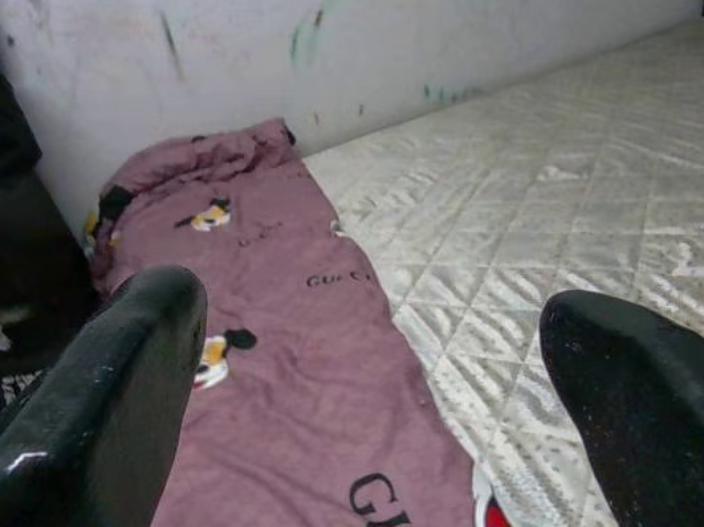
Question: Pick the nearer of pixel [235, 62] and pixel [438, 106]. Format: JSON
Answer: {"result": "pixel [235, 62]"}

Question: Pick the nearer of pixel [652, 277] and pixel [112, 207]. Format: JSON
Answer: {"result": "pixel [652, 277]"}

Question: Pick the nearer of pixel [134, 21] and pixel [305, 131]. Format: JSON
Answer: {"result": "pixel [134, 21]"}

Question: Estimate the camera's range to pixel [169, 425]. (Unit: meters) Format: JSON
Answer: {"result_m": 0.08}

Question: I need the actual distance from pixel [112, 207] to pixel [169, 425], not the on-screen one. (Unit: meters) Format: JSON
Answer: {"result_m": 1.28}

